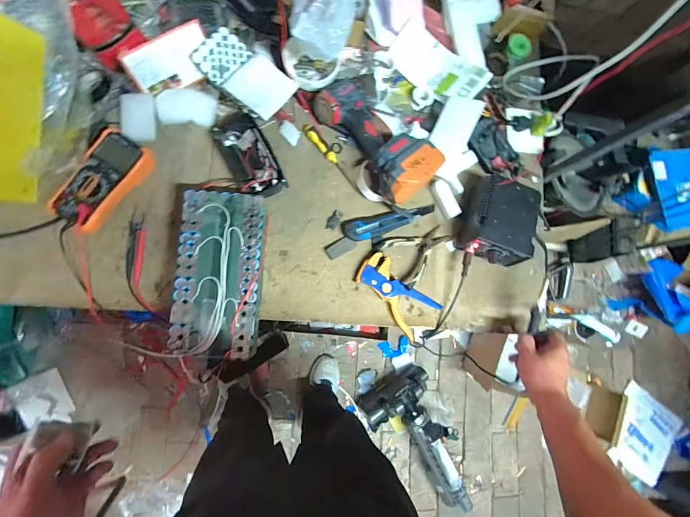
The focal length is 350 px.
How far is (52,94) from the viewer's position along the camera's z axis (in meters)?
0.595

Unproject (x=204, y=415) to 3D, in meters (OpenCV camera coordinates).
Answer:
(-0.506, 0.567, 1.251)

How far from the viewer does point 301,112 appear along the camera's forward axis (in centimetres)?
68.7

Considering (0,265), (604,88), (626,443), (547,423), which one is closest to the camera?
(547,423)

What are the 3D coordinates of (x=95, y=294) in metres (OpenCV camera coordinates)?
(-0.426, 0.062, 0.591)

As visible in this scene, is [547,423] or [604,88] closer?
[547,423]

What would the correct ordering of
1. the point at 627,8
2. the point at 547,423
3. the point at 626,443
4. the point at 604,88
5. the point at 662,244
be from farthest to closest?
the point at 626,443 → the point at 662,244 → the point at 604,88 → the point at 627,8 → the point at 547,423

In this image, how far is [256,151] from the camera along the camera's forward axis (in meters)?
0.645

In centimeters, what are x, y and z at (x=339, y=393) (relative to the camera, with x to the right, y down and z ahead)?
(-2.0, 51.4, 131.9)

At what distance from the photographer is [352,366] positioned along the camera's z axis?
134.6 cm

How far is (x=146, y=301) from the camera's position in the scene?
0.603 m

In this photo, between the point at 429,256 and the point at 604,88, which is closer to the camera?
the point at 429,256

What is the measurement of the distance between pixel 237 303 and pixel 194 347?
93 mm

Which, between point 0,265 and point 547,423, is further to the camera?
point 0,265

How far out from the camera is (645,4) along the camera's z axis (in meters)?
0.764

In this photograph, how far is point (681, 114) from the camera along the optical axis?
508 millimetres

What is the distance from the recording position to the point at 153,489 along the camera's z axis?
1.220m

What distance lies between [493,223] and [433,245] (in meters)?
0.120

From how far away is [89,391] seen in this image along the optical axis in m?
1.215

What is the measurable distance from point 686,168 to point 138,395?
1.782 m

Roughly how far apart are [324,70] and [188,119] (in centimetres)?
28.4

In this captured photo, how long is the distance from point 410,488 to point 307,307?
1067mm

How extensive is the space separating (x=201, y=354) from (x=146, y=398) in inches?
35.66
